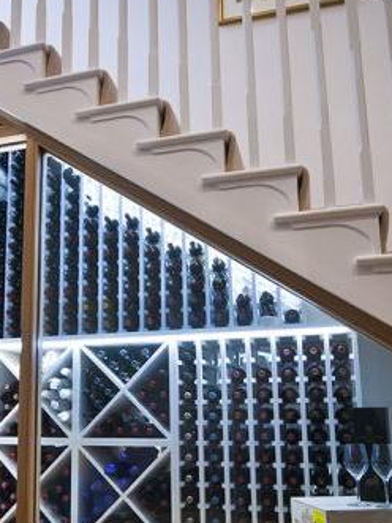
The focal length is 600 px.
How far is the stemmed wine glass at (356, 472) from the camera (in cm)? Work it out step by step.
Edges: (357, 443), (357, 500)
Actual size: about 22.1 cm
Size in pixels = 500 - 443 = 57 px
Depth = focal length * actual size / size in pixels = 600 * 22.1 / 57 = 232.6 cm
